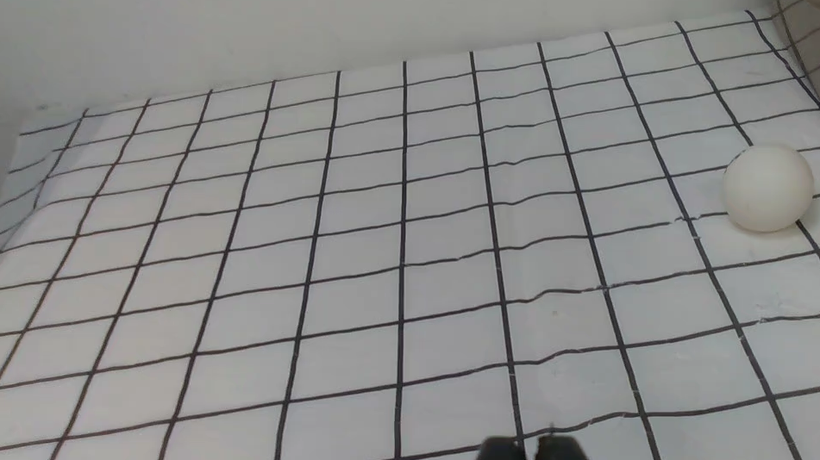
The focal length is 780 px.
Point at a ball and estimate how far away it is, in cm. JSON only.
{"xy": [767, 177], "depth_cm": 34.4}
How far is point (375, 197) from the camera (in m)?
0.430
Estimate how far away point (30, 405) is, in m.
0.342
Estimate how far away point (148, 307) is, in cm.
38.2
